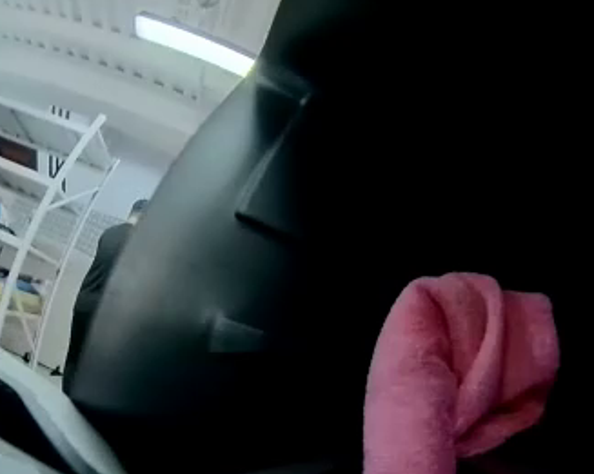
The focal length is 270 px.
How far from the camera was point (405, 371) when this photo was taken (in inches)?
2.65

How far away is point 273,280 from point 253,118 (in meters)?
0.090

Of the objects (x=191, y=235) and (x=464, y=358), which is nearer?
(x=464, y=358)

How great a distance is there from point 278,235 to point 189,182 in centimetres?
5.0

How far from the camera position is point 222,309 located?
125 mm

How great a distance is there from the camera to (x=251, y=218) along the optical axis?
0.464 feet

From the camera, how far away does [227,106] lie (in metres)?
0.162

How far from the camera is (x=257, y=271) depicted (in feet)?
0.438

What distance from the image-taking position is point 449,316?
0.077 m

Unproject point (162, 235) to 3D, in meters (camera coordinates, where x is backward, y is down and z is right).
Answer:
(-0.132, -0.003, -0.061)

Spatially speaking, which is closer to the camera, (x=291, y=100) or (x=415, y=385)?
(x=415, y=385)

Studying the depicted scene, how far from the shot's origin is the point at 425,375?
0.065 metres

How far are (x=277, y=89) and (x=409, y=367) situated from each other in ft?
0.554

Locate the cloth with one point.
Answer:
(436, 427)

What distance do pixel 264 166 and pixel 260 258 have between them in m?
0.049

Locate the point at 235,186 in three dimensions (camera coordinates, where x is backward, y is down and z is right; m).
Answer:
(-0.146, -0.025, -0.030)

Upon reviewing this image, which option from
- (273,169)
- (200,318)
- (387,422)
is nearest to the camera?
(387,422)

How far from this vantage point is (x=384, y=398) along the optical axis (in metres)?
0.066
